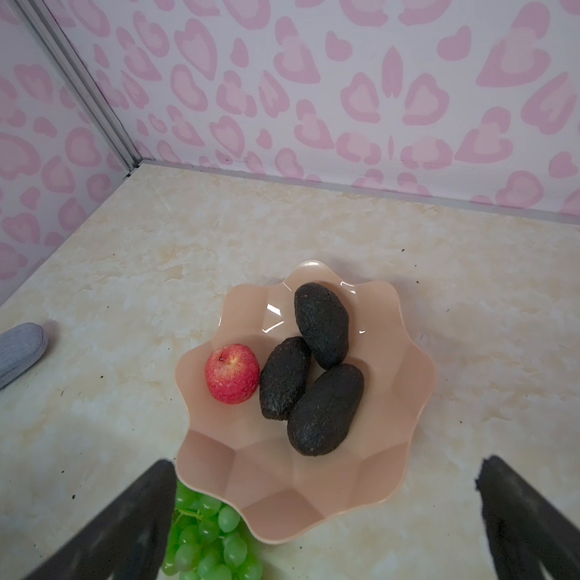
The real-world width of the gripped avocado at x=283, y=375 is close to 46 millimeters.
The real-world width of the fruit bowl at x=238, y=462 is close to 239 millimeters.
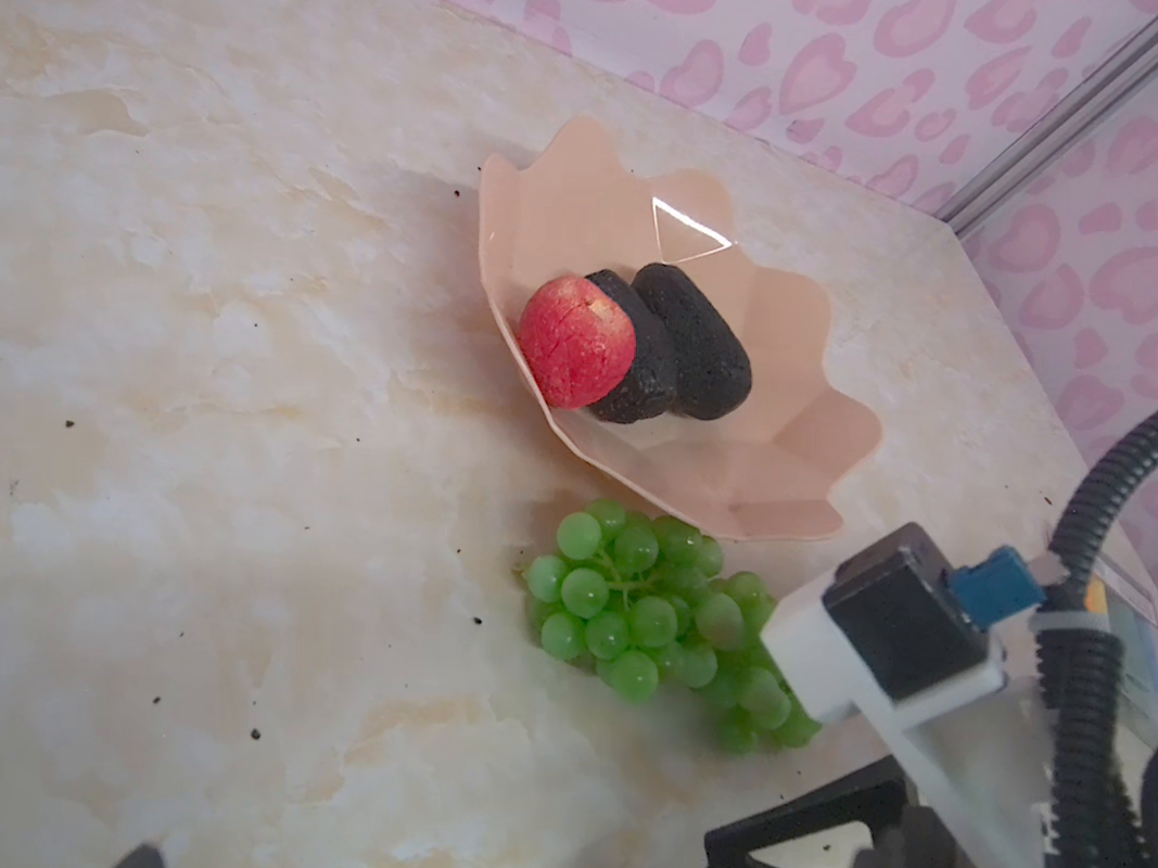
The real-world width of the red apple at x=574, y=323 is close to 49 millimeters.
